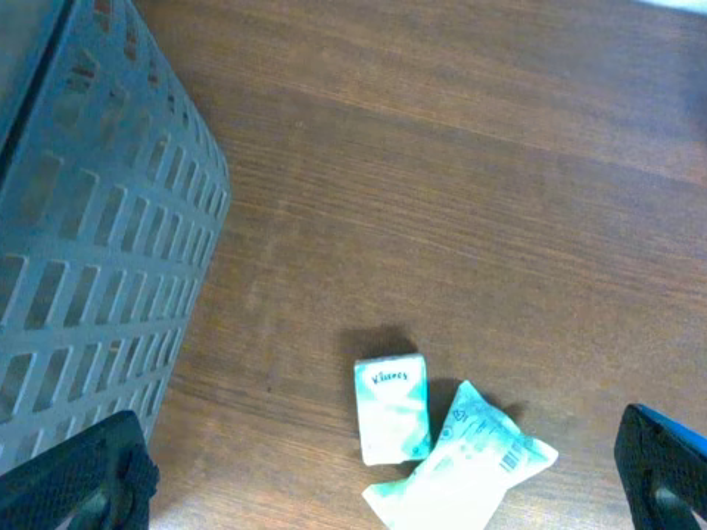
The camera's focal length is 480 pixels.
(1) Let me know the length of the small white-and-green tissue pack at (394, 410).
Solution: 77 mm.
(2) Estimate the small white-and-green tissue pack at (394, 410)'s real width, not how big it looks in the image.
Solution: Best guess: 53 mm.
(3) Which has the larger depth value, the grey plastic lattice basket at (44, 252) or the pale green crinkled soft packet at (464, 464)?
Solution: The pale green crinkled soft packet is the farther one.
